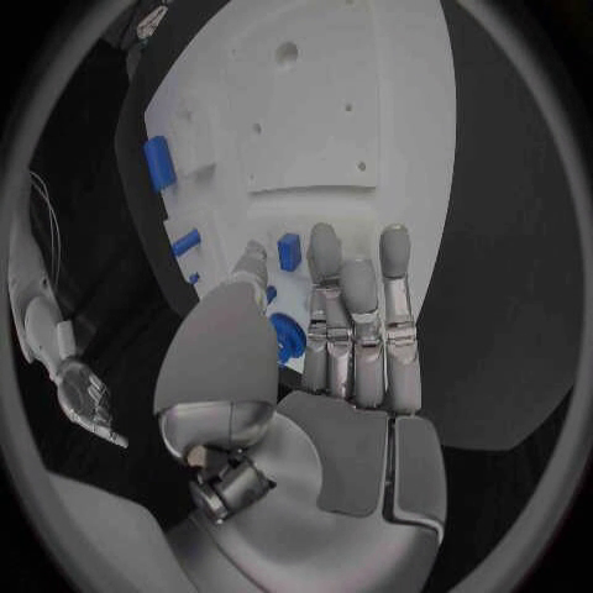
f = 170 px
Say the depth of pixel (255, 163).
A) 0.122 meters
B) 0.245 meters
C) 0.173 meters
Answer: A
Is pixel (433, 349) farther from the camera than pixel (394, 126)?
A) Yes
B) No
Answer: A
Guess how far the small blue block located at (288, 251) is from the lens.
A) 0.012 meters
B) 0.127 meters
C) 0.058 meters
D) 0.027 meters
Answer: B
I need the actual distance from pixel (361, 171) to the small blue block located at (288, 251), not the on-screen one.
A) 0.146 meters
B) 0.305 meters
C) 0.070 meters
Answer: C
